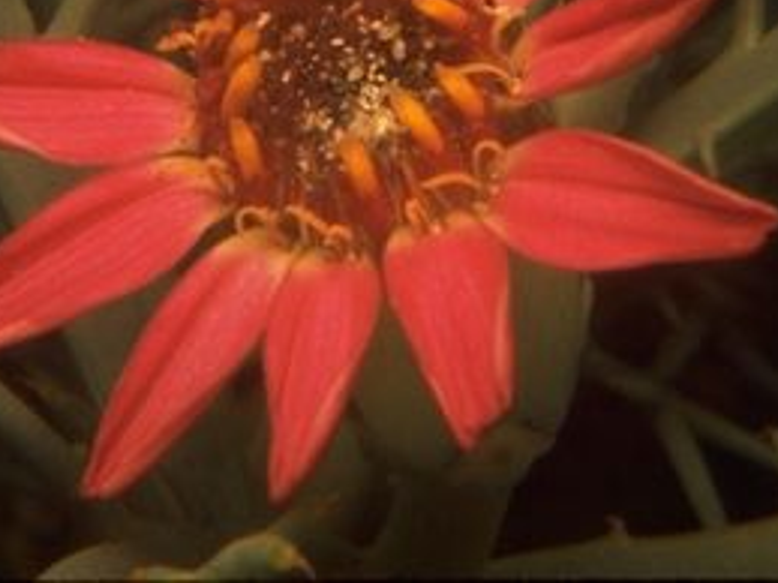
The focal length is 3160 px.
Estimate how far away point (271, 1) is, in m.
0.120
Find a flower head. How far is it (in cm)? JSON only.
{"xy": [331, 103], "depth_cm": 11.9}
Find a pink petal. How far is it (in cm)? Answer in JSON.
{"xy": [52, 100], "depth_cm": 11.8}
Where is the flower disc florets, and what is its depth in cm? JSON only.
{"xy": [352, 88], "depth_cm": 12.0}
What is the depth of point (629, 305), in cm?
14.9
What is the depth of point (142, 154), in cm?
11.9
